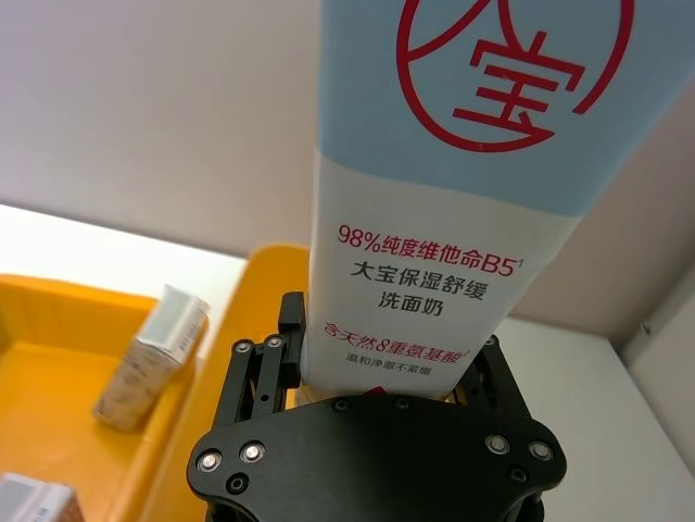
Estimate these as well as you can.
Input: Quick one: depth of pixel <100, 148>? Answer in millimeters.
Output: It's 439mm away.
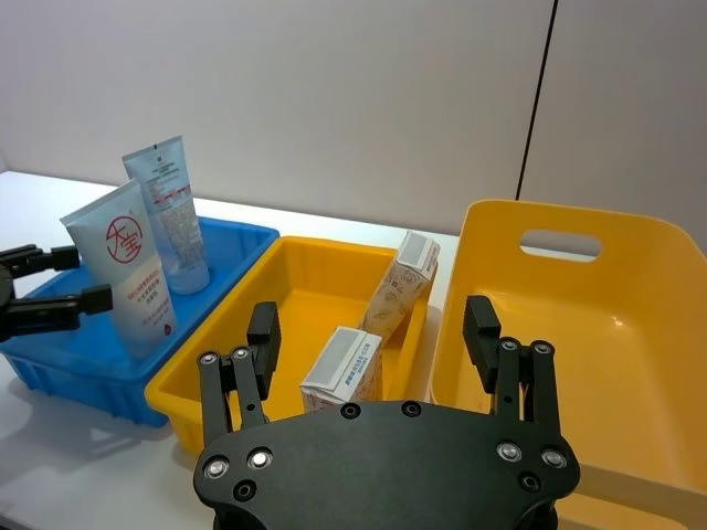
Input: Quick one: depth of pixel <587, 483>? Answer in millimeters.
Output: It's 212mm away.
